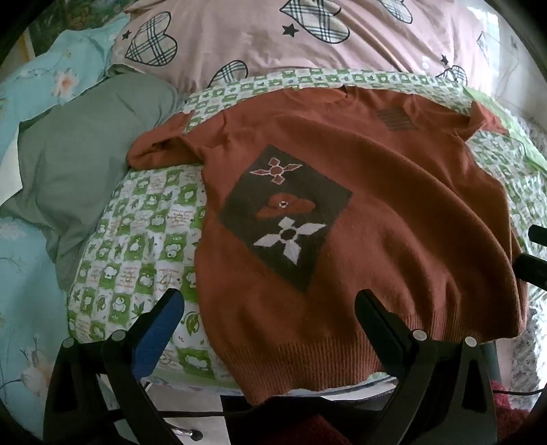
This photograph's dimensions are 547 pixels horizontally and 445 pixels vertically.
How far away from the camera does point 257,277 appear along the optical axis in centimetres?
20.2

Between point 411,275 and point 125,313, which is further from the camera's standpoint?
point 125,313

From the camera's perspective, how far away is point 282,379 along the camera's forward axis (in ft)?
0.53

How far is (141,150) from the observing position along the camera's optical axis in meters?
0.37

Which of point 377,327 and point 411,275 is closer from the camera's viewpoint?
point 377,327

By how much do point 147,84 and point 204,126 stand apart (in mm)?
301

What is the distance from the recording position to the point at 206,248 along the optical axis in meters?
0.23

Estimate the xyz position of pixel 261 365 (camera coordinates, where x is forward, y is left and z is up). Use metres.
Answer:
(0.163, 0.007, -0.123)

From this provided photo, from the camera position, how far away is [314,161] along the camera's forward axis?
296 mm

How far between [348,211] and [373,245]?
48 millimetres

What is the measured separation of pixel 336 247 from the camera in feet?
0.62

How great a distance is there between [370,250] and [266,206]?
13.2 cm

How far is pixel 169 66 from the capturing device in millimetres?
450

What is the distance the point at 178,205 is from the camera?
302 mm

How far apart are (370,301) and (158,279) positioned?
0.769 feet

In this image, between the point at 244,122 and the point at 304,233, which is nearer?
the point at 304,233

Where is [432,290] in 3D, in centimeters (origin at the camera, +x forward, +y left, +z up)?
(15.7, -16.1, -6.0)

